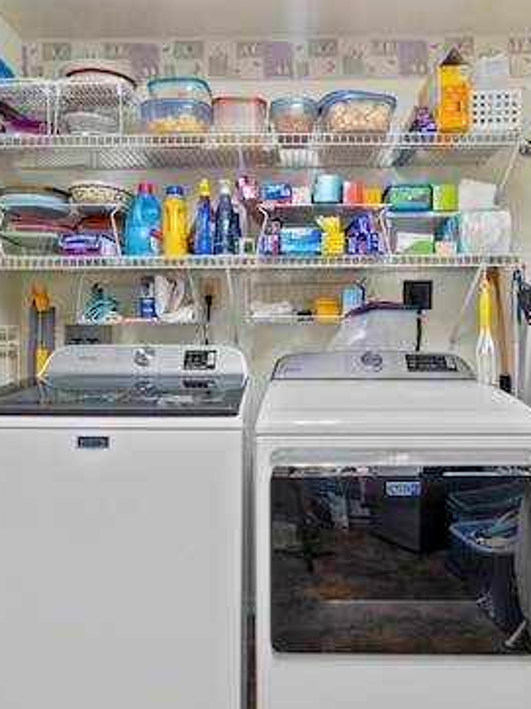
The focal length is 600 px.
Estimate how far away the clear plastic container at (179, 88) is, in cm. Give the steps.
Edge pixels: (146, 84), (212, 91)
Real size ≈ 22.7 cm
Apparent size = sqrt((212 - 146)^2 + (91 - 84)^2) = 66 px
Depth = focal length * real size / apparent size = 600 * 22.7 / 66 = 206.4 cm
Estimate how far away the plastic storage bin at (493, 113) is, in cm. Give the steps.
Edge pixels: (469, 110), (522, 110)
Real size ≈ 17.8 cm
Apparent size = 522 - 469 = 53 px
Depth = focal length * real size / apparent size = 600 * 17.8 / 53 = 201.5 cm
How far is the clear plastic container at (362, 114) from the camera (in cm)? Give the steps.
Edge pixels: (318, 111), (395, 111)
Real size ≈ 25.8 cm
Apparent size = 395 - 318 = 77 px
Depth = focal length * real size / apparent size = 600 * 25.8 / 77 = 201.0 cm
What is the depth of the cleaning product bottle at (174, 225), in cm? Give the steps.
Edge pixels: (174, 184), (174, 256)
Real size ≈ 25.5 cm
Apparent size = 256 - 184 = 72 px
Depth = focal length * real size / apparent size = 600 * 25.5 / 72 = 212.5 cm
